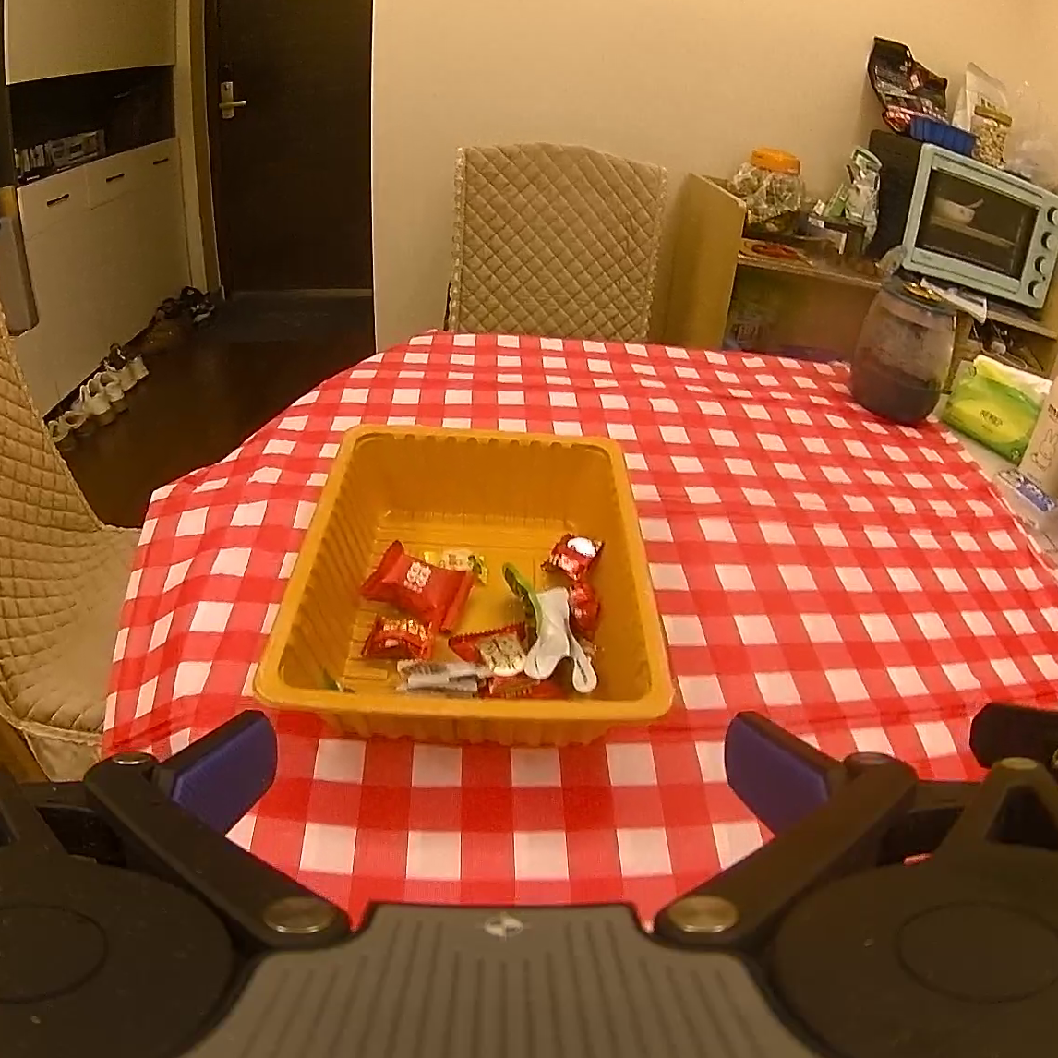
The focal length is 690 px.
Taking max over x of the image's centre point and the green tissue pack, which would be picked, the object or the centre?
the object
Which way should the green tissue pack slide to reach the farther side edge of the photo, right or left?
left
